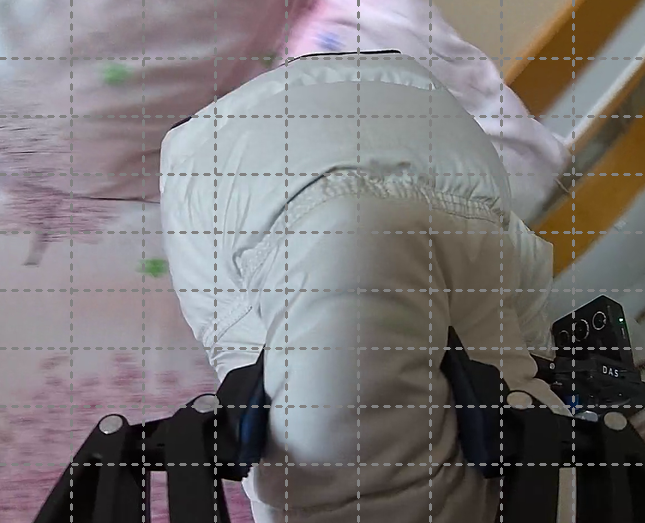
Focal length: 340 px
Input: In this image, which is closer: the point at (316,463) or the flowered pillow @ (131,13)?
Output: In this photo, of the point at (316,463) and the flowered pillow @ (131,13), the one closer to the camera is the point at (316,463).
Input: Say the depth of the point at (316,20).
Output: Along the camera's viewing axis, the point at (316,20) is 30.3 centimetres out.
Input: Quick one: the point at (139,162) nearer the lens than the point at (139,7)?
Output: No.
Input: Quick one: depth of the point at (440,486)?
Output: The range from the camera to the point at (440,486) is 7.2 centimetres.
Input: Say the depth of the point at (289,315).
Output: In this image, the depth of the point at (289,315) is roughly 9.5 centimetres.
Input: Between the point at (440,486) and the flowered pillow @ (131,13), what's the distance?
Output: The actual distance between the point at (440,486) and the flowered pillow @ (131,13) is close to 35.2 centimetres.
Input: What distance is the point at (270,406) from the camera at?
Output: The camera sees the point at (270,406) at a depth of 8.8 centimetres.
